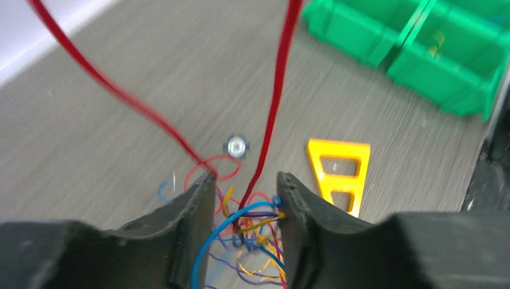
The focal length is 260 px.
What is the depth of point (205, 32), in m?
0.486
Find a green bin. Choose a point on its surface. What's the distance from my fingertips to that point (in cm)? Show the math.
Where the fingertips would meet: pixel (249, 177), depth: about 14.9 cm
Green bin: pixel (448, 64), depth: about 39.2 cm
Ahead = object depth - fingertip depth = 39.2 - 14.9 = 24.3 cm
Right of the fingertips: about 29.9 cm
Down from the fingertips: about -14.1 cm
Distance = sqrt(ahead^2 + right^2 + down^2) = sqrt(24.3^2 + 29.9^2 + (-14.1)^2) = 41.0 cm
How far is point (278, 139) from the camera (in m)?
0.410
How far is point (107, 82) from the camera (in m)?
0.429
